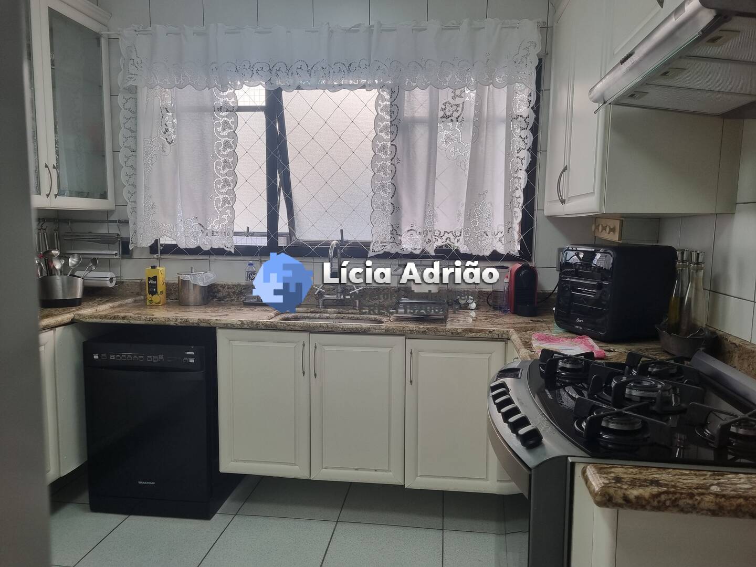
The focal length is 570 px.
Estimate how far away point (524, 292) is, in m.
2.79
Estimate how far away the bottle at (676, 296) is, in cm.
207.6
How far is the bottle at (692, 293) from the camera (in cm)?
200.4
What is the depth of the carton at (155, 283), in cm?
311.9
